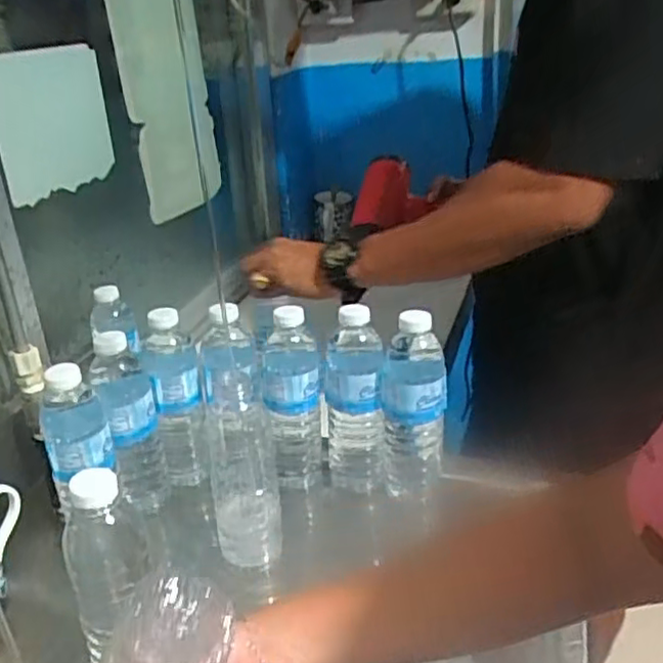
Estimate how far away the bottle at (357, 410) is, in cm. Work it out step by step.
Edge pixels: (354, 303), (353, 492)
Actual size ≈ 19.7 cm
Size in the image = √((354 - 353)² + (492 - 303)²) = 189 px
Focal length ≈ 680 px
Depth = focal length · actual size / size in the image = 680 · 19.7 / 189 = 70.9 cm
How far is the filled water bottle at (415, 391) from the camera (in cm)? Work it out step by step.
Edge pixels: (413, 309), (413, 492)
Actual size ≈ 18.8 cm
Size in the image = 492 - 309 = 183 px
Depth = focal length · actual size / size in the image = 680 · 18.8 / 183 = 69.9 cm
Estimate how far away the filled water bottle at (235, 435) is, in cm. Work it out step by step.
Edge pixels: (219, 304), (255, 568)
Actual size ≈ 26.4 cm
Size in the image = √((255 - 219)² + (568 - 304)²) = 266 px
Depth = focal length · actual size / size in the image = 680 · 26.4 / 266 = 67.5 cm
